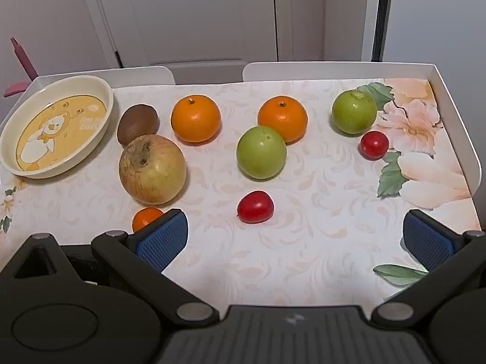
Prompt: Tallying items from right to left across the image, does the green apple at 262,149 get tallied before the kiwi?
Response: yes

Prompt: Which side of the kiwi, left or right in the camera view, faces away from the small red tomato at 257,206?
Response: left

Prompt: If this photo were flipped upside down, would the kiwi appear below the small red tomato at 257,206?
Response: yes

